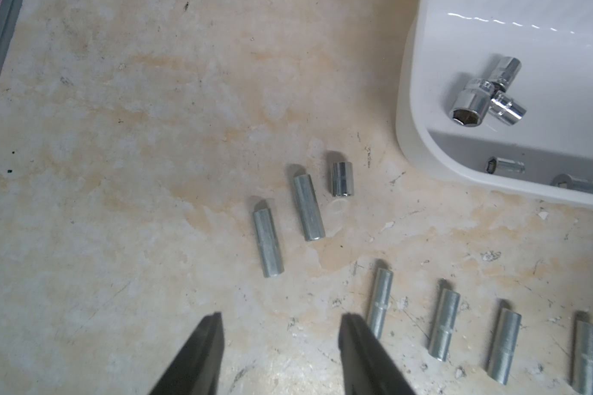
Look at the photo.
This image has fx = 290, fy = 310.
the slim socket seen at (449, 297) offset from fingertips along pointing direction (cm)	8.6
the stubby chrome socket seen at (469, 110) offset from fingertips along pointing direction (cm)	15.2
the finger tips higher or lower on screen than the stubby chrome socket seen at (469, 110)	lower
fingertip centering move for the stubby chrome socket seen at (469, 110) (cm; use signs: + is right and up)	[13.8, 2.4]
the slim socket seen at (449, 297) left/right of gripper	right
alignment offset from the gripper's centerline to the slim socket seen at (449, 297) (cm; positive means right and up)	[11.9, -9.0]
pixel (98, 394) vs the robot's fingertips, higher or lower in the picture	lower
